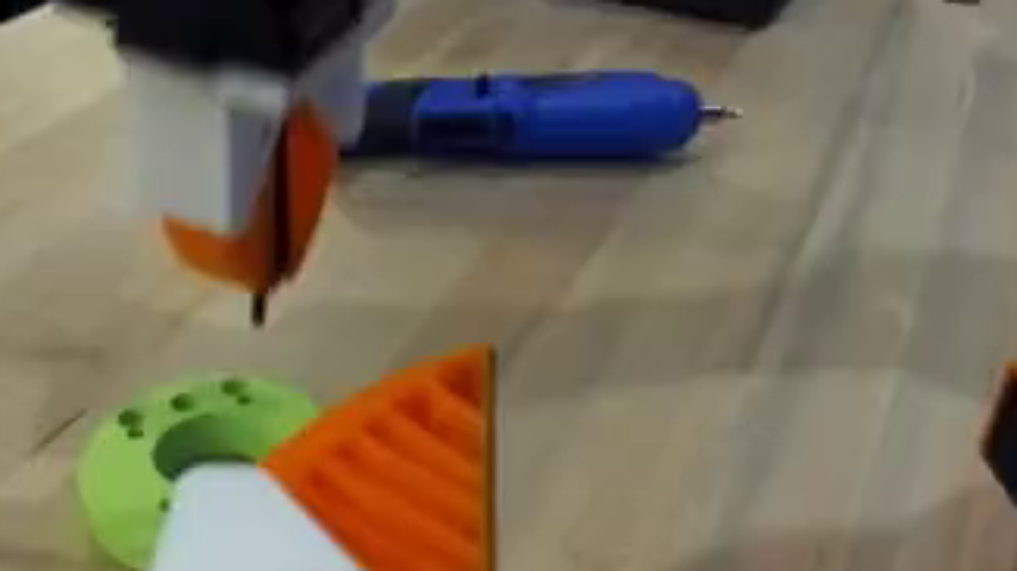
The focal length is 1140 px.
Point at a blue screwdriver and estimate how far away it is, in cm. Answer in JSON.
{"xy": [622, 113], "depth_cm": 58.9}
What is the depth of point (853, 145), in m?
0.644
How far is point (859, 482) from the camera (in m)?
0.421
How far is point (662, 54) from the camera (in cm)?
74.1
